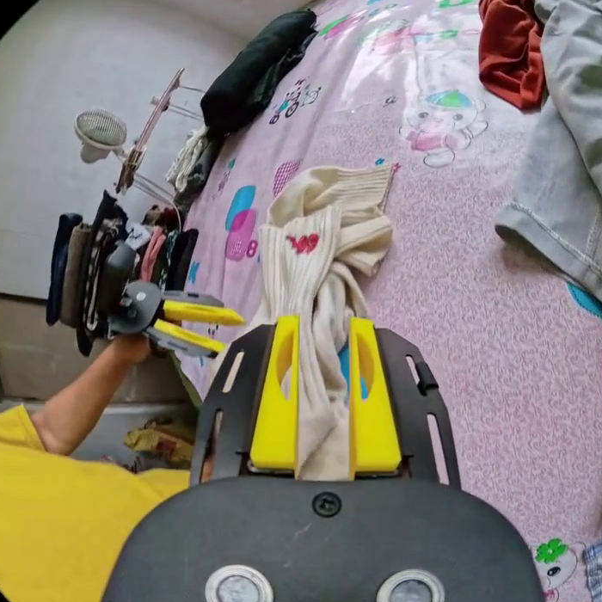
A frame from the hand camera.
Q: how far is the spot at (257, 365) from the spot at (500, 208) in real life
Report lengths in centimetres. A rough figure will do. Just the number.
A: 25
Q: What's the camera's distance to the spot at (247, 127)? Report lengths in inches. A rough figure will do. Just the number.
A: 29
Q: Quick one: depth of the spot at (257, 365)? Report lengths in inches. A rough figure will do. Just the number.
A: 3
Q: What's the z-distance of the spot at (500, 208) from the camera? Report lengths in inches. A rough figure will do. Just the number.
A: 7
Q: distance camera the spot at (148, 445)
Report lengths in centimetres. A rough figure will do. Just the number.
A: 164
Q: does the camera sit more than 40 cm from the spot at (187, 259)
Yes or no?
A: Yes
